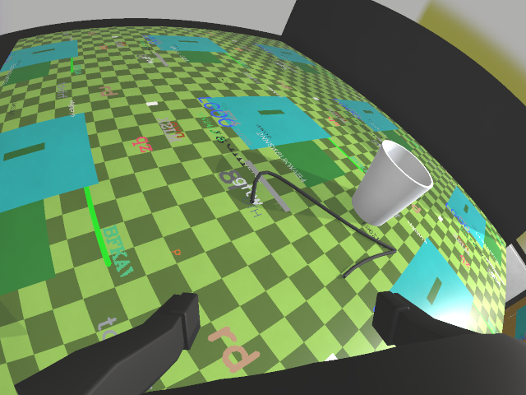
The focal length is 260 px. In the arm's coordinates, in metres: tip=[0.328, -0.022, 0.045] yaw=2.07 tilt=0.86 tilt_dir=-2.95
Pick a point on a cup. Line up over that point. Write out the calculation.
Cup: at (390, 184)
Where the gripper would land if lowered vertically: (238, 346)
Gap right in the picture ≈ 0.127 m
Gap up in the picture ≈ 0.140 m
Picture right, in the arm's axes = (cos(yaw), sin(yaw)) = (cos(2.07), sin(2.07)) = (-0.479, 0.878)
Picture up, in the arm's axes = (-sin(yaw), cos(yaw)) = (-0.878, -0.479)
Move = gap right × picture right + gap up × picture up = 0.127 × (-0.479, 0.878) + 0.140 × (-0.878, -0.479) = (-0.184, 0.044) m
Target = tip + move = (0.328, -0.022) + (-0.184, 0.044) = (0.144, 0.022) m
Distance to move = √((-0.184)² + 0.044²) = 0.189 m
Lined up before moving (within 0.02 m)? 0.189 ≥ 0.02, so no
